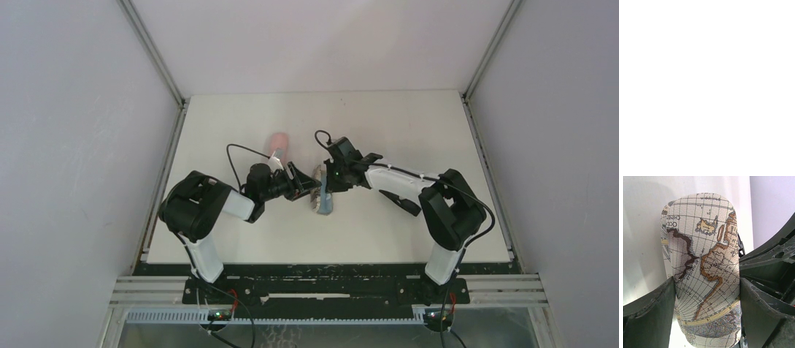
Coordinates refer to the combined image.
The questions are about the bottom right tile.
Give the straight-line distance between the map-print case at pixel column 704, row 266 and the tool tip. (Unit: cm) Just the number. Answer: 2.8
